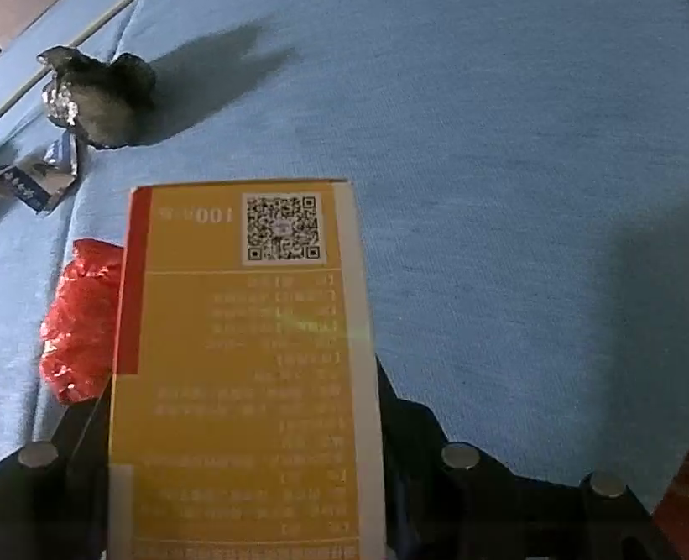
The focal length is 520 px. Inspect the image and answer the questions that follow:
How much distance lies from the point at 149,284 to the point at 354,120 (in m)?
0.167

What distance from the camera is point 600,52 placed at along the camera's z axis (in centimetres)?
20.0

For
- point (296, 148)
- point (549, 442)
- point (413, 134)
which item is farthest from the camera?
point (296, 148)

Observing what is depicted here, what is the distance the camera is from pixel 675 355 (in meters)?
0.138

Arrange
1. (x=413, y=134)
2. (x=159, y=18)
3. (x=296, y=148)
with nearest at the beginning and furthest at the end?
(x=413, y=134) → (x=296, y=148) → (x=159, y=18)

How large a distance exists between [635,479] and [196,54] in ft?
1.144

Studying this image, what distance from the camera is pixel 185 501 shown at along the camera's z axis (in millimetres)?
77

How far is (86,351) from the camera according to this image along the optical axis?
0.171m

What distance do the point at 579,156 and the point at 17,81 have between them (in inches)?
22.75

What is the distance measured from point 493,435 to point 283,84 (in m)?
0.210

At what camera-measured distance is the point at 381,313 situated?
185mm

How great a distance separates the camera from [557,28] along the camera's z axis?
0.216m

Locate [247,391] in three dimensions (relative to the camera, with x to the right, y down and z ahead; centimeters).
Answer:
(-1.6, 1.9, 8.6)

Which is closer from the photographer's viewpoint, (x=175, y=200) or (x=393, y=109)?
(x=175, y=200)

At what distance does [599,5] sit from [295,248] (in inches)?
8.75

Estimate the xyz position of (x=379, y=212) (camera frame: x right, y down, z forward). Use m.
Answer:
(0.014, -0.026, 0.206)

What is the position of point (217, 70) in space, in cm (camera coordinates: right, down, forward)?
(-7.8, -13.3, 30.4)

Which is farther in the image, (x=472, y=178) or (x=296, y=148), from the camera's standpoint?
(x=296, y=148)

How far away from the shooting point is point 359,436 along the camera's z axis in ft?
0.280

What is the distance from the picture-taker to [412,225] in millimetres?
197

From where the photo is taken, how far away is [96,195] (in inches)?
11.28

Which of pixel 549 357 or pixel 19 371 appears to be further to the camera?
pixel 19 371
